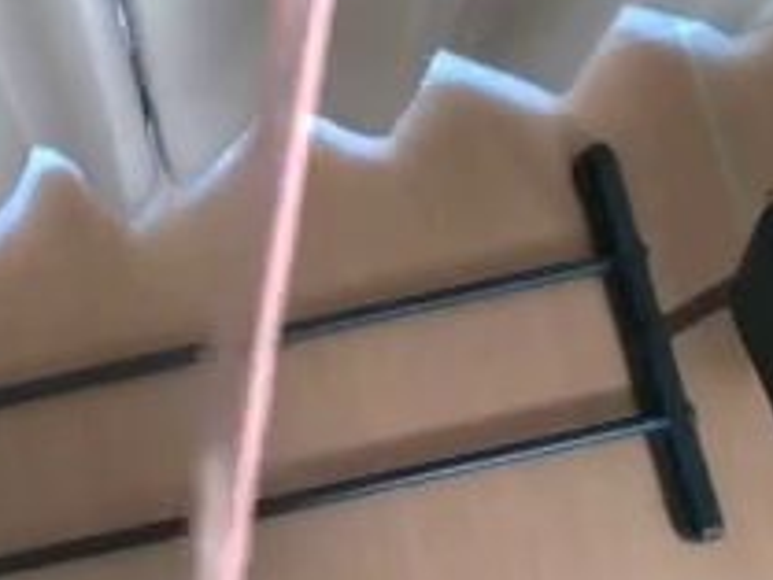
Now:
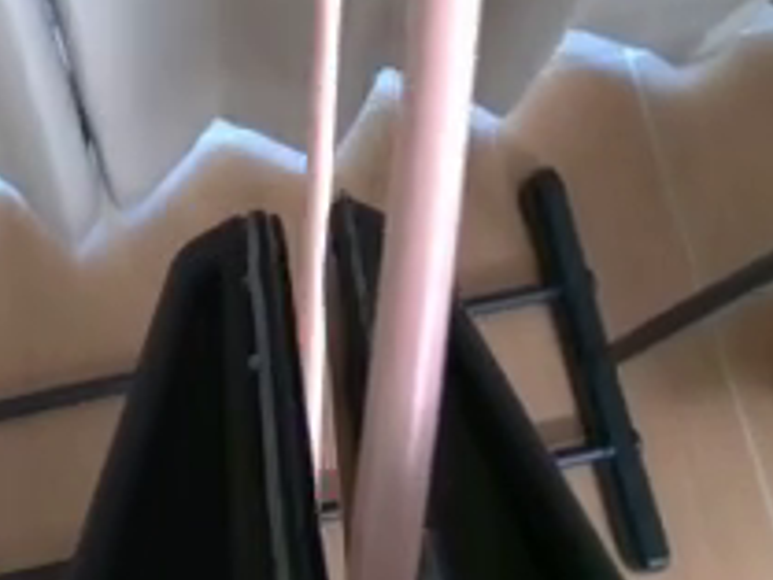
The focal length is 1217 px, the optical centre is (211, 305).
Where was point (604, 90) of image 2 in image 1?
[659, 63]
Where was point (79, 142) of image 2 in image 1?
[138, 116]
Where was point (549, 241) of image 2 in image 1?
[602, 215]
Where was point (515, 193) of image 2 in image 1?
[569, 168]
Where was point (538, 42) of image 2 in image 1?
[595, 17]
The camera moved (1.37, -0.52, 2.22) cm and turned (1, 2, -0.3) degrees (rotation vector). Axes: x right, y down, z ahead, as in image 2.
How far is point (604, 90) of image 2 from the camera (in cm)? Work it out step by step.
In image 1: (659, 63)
Lens distortion: small
With the camera's turn undone = (659, 63) rotated by (-1, -2, 0.3) degrees = (611, 90)
Disparity in x = 611 - 604 = 7 px, too small to triangulate
Depth by eye ≈ 128.7 cm
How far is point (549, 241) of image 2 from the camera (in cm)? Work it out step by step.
In image 1: (602, 215)
Lens distortion: small
With the camera's turn undone = (602, 215) rotated by (-1, -2, 0.3) degrees = (556, 239)
Disparity in x = 556 - 549 = 7 px, too small to triangulate
Depth by eye ≈ 121.7 cm
